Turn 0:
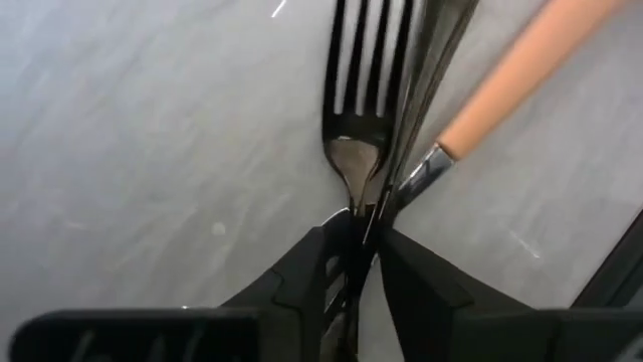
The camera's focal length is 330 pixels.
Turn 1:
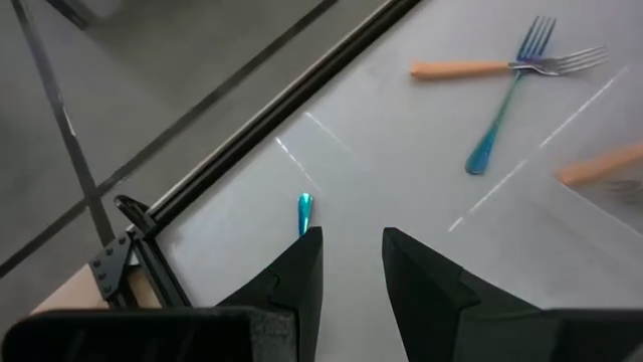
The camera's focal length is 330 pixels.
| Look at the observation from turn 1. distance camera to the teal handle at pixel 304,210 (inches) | 14.6 |
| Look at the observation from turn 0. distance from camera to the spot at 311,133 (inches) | 4.4 |
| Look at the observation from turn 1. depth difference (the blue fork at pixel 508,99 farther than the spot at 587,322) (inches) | 13.0 |
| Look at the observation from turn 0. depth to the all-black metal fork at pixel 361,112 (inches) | 4.1 |
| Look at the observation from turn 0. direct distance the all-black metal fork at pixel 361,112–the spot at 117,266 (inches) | 3.9 |
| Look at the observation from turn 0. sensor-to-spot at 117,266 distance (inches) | 4.4 |
